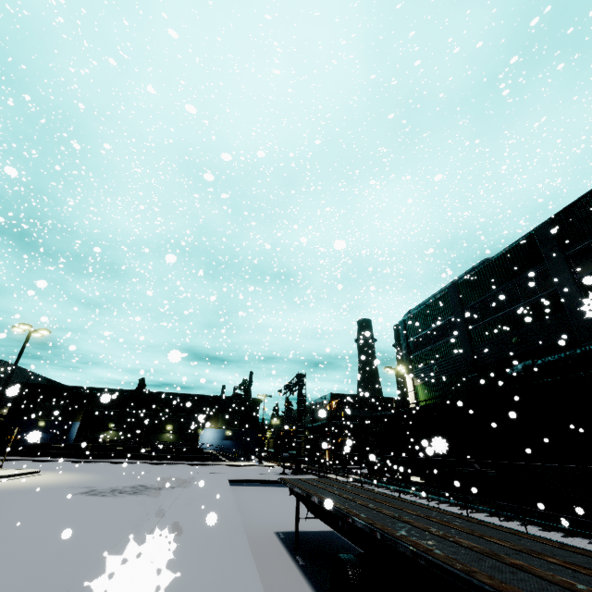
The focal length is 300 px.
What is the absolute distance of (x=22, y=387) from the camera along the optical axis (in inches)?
1971

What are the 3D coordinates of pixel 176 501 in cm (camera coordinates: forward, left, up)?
(1235, 500, -859)

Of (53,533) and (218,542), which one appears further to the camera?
(53,533)

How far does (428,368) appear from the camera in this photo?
27.0 metres

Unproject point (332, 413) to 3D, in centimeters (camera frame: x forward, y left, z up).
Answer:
(4959, -612, -1976)

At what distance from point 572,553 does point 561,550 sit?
108 millimetres

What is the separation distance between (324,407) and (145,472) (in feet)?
107

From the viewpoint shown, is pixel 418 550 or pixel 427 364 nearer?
pixel 418 550

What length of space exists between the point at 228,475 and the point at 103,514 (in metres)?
14.7

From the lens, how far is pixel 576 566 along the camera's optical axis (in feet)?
9.88

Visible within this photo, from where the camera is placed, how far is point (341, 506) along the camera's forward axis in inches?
228

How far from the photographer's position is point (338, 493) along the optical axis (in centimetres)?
752

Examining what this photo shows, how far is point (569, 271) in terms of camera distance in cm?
1634

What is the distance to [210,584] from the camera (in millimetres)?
5074

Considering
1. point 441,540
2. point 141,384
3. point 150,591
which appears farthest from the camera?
point 141,384

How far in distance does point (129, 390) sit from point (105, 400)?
57.7 metres

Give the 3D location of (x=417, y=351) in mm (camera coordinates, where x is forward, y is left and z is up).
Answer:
(28953, -11898, -5474)

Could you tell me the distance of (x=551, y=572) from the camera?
2887 mm

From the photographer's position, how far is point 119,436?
43938 millimetres

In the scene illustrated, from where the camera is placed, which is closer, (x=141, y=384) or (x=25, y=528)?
(x=25, y=528)

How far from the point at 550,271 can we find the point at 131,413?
5272 centimetres

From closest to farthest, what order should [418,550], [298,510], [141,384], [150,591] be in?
[150,591] < [418,550] < [298,510] < [141,384]

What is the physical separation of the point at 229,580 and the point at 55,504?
11.9 metres
